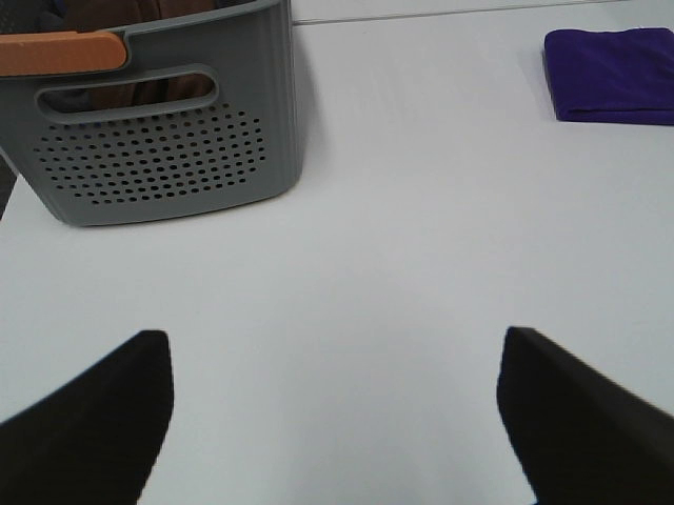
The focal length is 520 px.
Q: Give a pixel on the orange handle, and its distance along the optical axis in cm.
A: (x=63, y=53), 32 cm
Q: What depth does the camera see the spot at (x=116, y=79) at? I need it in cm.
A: 35 cm
